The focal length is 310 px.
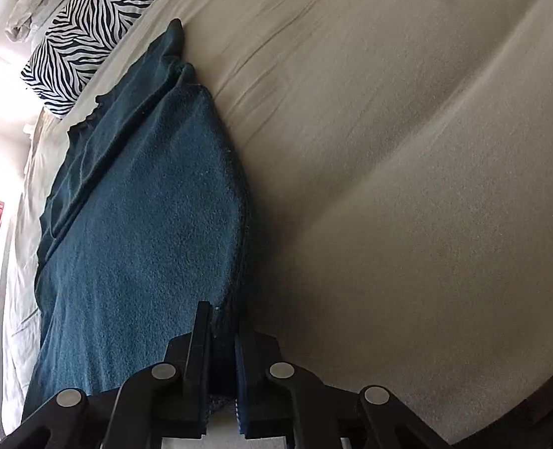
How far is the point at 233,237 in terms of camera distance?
0.20 m

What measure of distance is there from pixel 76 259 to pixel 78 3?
864mm

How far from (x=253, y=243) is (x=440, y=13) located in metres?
0.22

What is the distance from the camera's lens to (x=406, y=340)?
13.3cm

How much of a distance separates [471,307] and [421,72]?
0.454ft

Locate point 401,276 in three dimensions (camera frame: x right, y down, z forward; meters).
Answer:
(0.064, 0.025, 0.145)

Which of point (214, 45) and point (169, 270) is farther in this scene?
point (214, 45)

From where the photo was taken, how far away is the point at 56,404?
5.3 cm

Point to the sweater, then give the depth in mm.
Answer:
(140,220), 276 mm

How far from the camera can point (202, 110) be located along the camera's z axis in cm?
26.7

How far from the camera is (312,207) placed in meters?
0.19

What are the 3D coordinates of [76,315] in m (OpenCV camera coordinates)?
(-0.247, 0.117, 0.315)

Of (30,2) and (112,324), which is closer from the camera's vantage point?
(112,324)

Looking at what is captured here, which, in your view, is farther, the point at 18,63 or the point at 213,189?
the point at 18,63

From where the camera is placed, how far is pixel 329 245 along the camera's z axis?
174mm

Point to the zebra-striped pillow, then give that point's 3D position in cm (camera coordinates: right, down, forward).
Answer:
(90, 25), at (-53.2, -62.4, 66.8)

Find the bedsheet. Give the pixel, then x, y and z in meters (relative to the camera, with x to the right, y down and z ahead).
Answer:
(429, 135), at (0.090, -0.050, 0.157)

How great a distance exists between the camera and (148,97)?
339 millimetres

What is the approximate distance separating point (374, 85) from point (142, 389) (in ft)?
0.67

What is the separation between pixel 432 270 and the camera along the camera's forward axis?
5.40 inches
